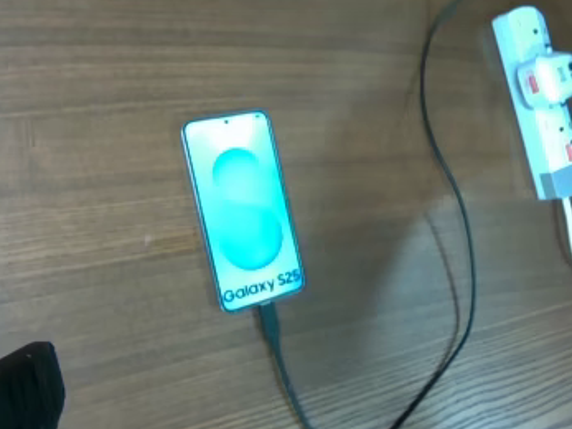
The gap between the jaw tips and the phone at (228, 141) is about 0.333 m.
